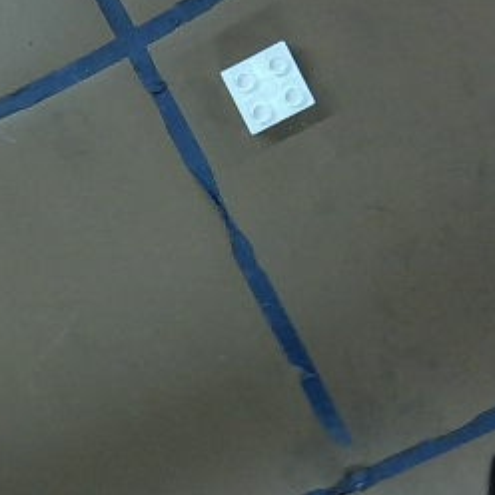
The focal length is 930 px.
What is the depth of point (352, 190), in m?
0.431
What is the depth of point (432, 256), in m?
0.430
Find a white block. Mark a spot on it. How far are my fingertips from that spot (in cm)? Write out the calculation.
Where the fingertips would meet: pixel (200, 482), depth ≈ 16.0 cm
White block: pixel (268, 86), depth ≈ 41.0 cm
Ahead = object depth - fingertip depth = 41.0 - 16.0 = 25.0 cm
Right of the fingertips ≈ 4.9 cm
Down from the fingertips ≈ -8.5 cm
Straight-line distance = √(ahead² + right² + down²) = √(25.0² + 4.9² + (-8.5)²) = 26.9 cm
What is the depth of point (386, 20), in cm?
42.2
